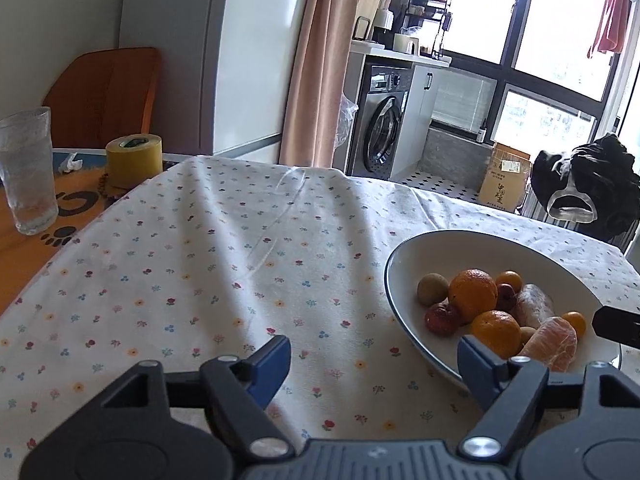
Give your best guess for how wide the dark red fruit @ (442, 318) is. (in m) 0.027
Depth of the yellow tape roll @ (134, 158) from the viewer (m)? 0.361
